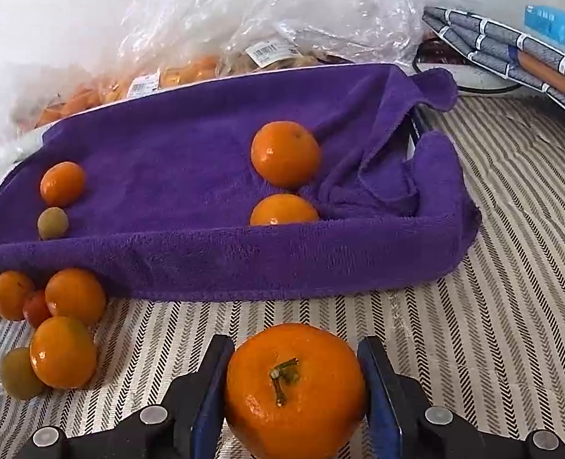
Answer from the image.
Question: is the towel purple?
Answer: yes, it's purple

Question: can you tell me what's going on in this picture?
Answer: a gripper is holding an orange citrus fruit over a striped cloth. behind it there's a purple towel with a few more fruits on it, and other fruits sit in front of the towel on the left. clear plastic bags, some with orange things inside, are at the back.

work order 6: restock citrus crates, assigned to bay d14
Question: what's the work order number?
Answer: work order 6

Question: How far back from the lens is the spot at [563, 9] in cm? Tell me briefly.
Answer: The depth is 34.7 cm.

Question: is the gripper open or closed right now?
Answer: closed around an orange fruit

